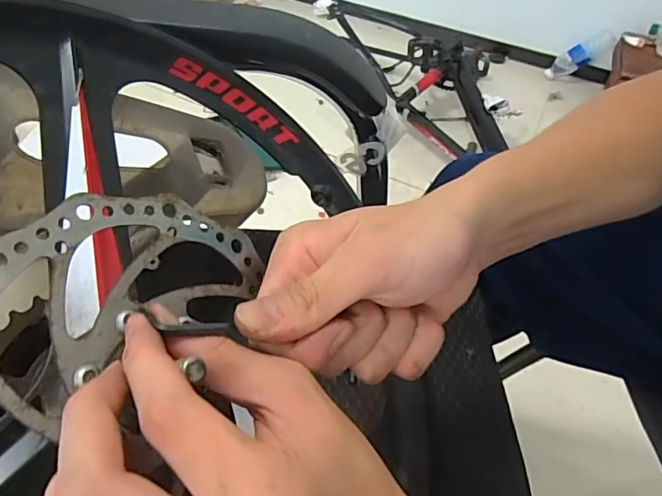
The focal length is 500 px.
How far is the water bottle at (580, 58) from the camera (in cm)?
157.5
